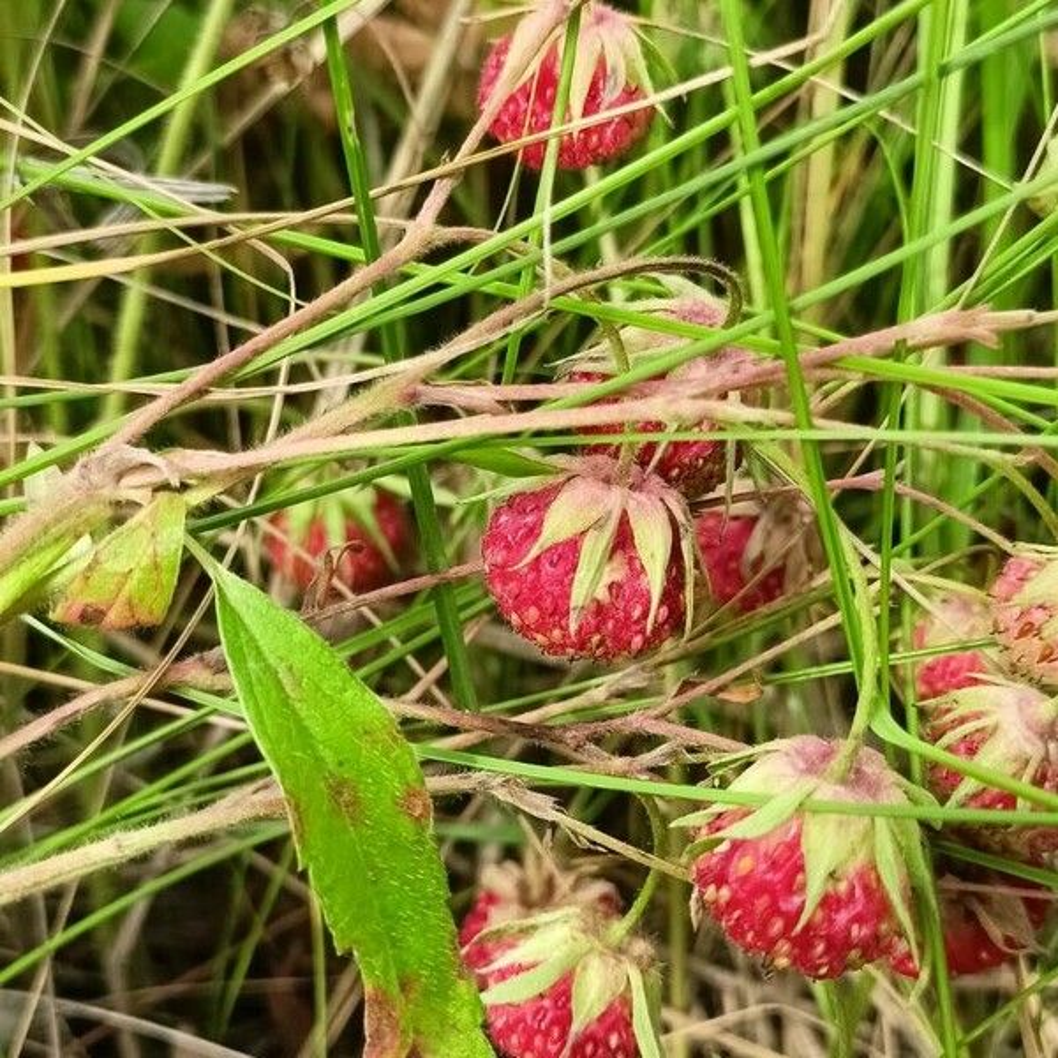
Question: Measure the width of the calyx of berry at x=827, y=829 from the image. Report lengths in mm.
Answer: 13 mm

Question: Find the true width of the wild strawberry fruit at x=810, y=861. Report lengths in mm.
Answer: 13 mm

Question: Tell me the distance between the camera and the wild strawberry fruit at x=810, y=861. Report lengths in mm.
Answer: 137 mm

